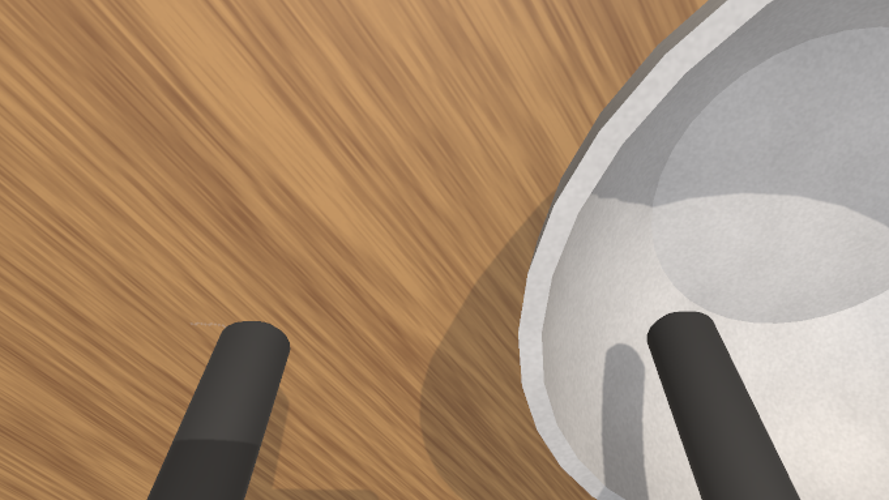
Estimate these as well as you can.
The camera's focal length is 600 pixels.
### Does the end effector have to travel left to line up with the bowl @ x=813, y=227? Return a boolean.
False

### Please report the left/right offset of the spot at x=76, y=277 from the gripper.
7.3 cm left.

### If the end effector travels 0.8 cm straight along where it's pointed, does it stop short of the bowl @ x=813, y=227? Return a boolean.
True

